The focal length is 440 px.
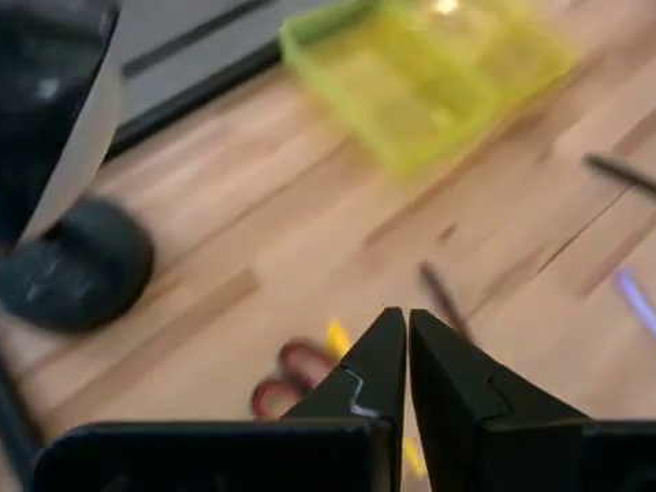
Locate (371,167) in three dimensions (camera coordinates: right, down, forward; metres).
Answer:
(0.044, -0.079, 0.446)

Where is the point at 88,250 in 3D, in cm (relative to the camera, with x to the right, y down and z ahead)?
(-20.2, 0.4, 39.2)

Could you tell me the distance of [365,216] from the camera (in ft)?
1.39

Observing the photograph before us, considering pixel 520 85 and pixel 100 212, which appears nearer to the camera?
pixel 100 212

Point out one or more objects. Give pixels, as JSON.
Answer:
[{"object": "table", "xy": [406, 358]}]

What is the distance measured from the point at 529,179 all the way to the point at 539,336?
0.16 metres

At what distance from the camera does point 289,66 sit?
1.662ft

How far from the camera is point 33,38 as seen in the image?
0.20m

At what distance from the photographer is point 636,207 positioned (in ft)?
1.35

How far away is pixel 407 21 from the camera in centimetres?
52.6

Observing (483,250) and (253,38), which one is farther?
(253,38)

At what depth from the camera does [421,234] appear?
0.41m

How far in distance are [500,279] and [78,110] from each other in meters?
0.34

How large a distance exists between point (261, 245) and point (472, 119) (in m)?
0.26

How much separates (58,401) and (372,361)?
1.255ft

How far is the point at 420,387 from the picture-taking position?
87mm

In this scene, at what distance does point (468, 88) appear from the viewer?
48.3 centimetres
